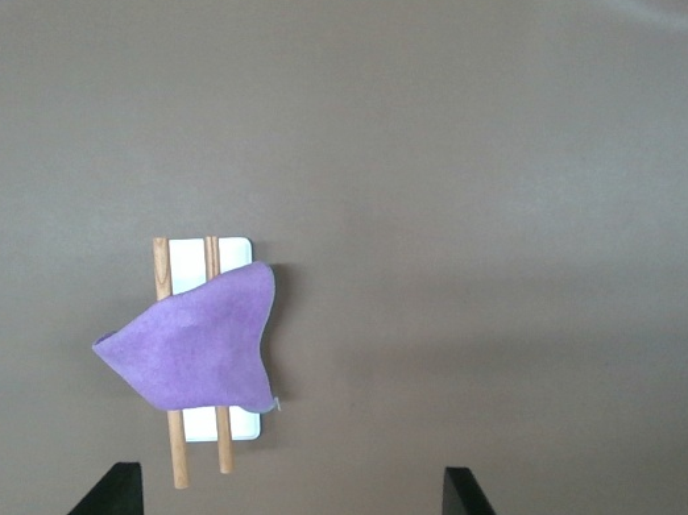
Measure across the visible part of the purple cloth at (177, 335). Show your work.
Actual span ≈ 14.9 cm
Endpoints: (106, 335), (260, 337)
Apparent span = sqrt((260 - 106)^2 + (337 - 335)^2) = 154 px
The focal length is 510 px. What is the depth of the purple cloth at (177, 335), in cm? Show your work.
Distance from the camera = focal length * actual span / apparent span = 510 * 14.9 / 154 = 49.3 cm
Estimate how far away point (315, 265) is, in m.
0.600
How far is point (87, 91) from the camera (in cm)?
57.7
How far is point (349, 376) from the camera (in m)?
0.613
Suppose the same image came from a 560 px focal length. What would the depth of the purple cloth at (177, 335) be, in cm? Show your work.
Distance from the camera = focal length * actual span / apparent span = 560 * 14.9 / 154 = 54.2 cm
